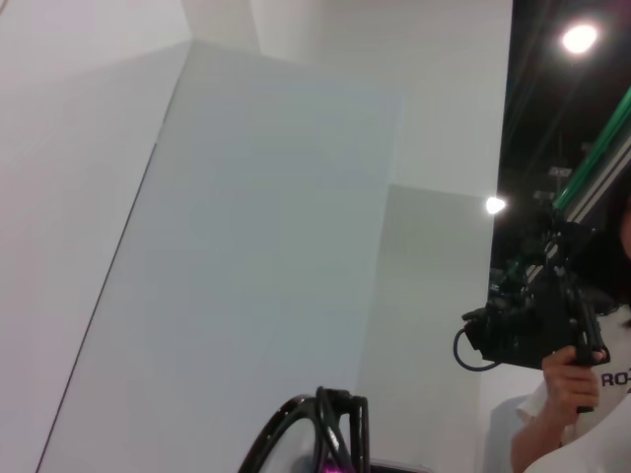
Input: Measure how far point (620, 128) and point (87, 287) are from each other. [cm] Tell me briefly.
Output: Close to 320.6 cm.
Input: How far into the scene is point (620, 128), counting from the camera (cm)? Tell me briefly.
Output: 326.8 cm from the camera.
Input: delta depth point (513, 69) vs point (92, 79) (cm)? Tell me briefly.
Output: 287.0 cm, approximately.
